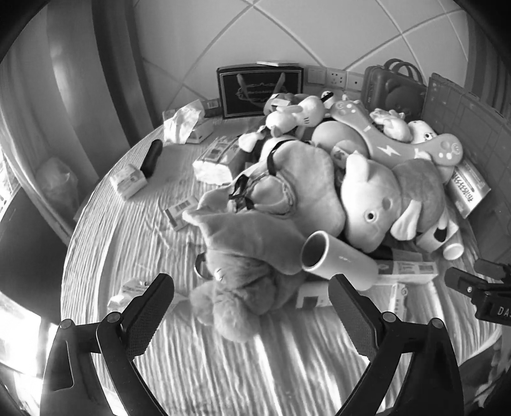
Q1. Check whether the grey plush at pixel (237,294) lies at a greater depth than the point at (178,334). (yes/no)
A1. no

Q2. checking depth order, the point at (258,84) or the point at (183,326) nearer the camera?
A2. Going with the point at (183,326).

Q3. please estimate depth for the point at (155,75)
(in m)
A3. About 0.57 m.

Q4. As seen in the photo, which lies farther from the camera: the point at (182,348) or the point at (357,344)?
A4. It would be the point at (182,348).

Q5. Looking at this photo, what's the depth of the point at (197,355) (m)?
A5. The camera is 0.20 m from the point at (197,355).

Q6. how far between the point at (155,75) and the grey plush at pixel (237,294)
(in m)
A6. They're about 0.85 m apart.

